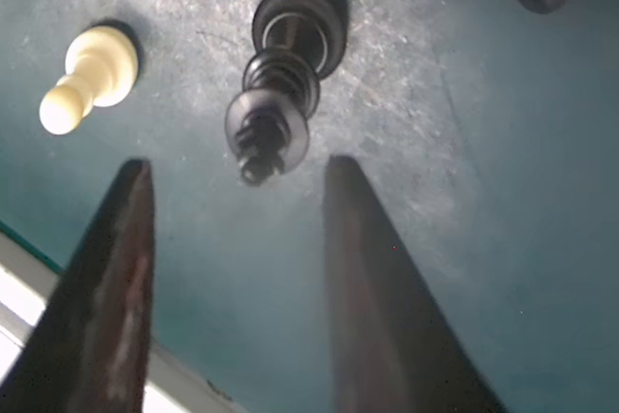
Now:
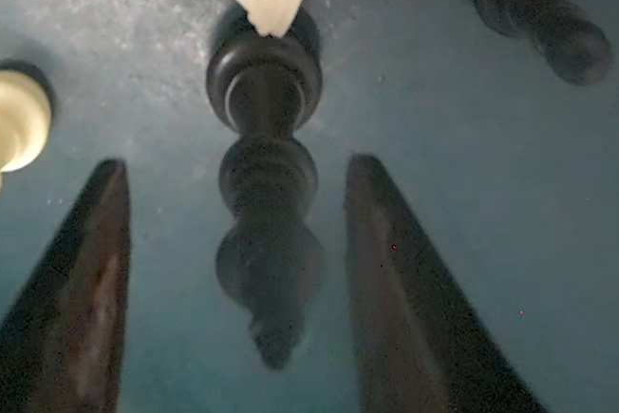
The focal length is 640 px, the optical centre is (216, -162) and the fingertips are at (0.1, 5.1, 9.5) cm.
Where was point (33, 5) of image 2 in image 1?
out of view
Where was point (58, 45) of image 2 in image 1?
[142, 5]
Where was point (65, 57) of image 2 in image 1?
[148, 16]
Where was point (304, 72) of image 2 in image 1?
[328, 24]
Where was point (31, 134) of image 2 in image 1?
[121, 75]
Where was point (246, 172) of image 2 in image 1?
[266, 71]
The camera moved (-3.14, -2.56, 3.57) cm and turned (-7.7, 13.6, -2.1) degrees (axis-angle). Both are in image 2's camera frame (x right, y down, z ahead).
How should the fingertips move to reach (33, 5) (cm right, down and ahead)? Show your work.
In image 1: out of view, so can't triangulate
Estimated depth ≈ 14.7 cm
Right of the camera ≈ -4.2 cm
Down from the camera ≈ 3.6 cm
Offset = (right, down, depth) − fingertips = (-4.2, 3.6, 14.7) − (0.1, 5.1, 9.5) = (-4.3, -1.5, 5.2) cm
Would closing now pinch that exact spot? no
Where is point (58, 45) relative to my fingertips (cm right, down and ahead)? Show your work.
In image 1: (142, 5)
Lens distortion: small
With the camera's turn undone = (142, 5) rotated by (7.7, -13.6, 2.1) degrees = (-20, -83)
Disparity in y = -83 − 45 = -128 px
Pixels from centre = -83 − (-162) = 79 px
Depth = (focal length × move down − pixels from centre × move ahead) / disparity = (640 × (-2.56) − 79 × 3.57) / (-128) = (-1638.4 − 282.03) / (-128) = -1920.43 / (-128) = 15.0 cm
Right of the camera ≈ -3.7 cm
Down from the camera ≈ 4.5 cm
Offset = (right, down, depth) − fingertips = (-3.7, 4.5, 15.0) − (0.1, 5.1, 9.5) = (-3.8, -0.6, 5.5) cm
Would closing now pinch that exact spot? no
